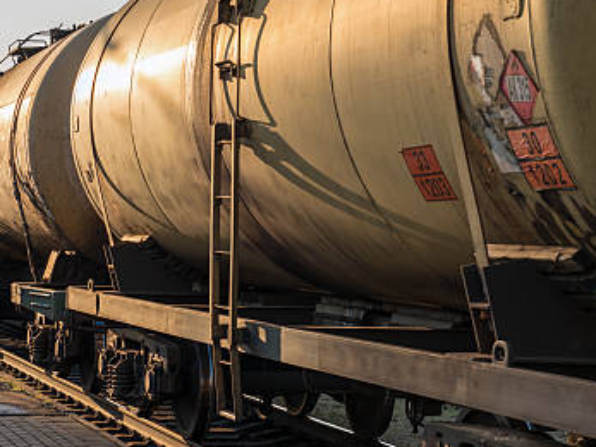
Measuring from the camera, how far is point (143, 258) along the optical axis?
10426mm

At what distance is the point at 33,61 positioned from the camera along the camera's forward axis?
49.1 feet

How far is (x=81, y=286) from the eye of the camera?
42.2 feet

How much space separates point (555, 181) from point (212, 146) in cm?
342

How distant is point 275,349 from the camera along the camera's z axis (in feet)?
24.1

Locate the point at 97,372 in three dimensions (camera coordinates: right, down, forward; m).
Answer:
(-2.12, 1.57, 12.47)

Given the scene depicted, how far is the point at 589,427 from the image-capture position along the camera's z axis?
180 inches

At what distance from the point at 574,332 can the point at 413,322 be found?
2.09 metres

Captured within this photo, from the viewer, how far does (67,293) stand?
39.4 ft

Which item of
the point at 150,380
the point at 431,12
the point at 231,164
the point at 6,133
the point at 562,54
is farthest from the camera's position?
the point at 6,133

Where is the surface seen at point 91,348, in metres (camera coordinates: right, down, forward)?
(-2.23, 1.35, 12.76)

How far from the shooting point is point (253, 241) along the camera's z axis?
27.3 ft

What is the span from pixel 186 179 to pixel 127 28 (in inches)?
90.7

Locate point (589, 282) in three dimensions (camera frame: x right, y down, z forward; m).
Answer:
(1.22, 0.25, 5.04)

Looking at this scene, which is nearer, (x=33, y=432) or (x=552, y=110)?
(x=552, y=110)

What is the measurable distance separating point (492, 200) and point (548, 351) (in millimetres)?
714

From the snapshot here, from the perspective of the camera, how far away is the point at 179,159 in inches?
347

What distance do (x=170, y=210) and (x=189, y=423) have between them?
1.90m

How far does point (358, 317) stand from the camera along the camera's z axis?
780 centimetres

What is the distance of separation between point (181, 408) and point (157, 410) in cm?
201

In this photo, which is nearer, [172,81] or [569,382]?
[569,382]

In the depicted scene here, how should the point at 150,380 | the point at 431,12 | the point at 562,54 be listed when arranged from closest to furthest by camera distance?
the point at 562,54
the point at 431,12
the point at 150,380

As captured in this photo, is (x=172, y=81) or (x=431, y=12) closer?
(x=431, y=12)
